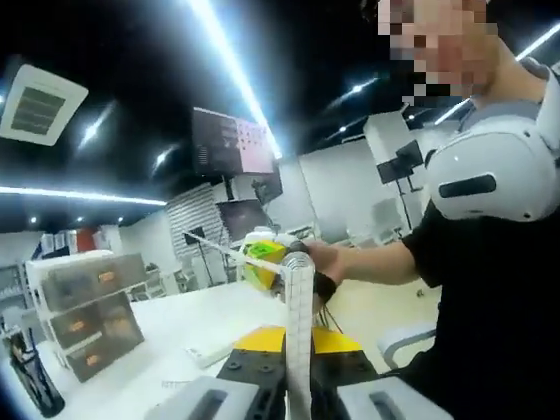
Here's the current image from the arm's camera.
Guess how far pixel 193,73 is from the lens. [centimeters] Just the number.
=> 191.6
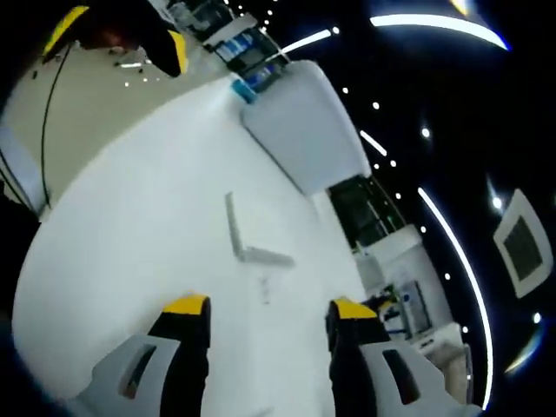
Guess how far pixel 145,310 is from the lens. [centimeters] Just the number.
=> 8.1
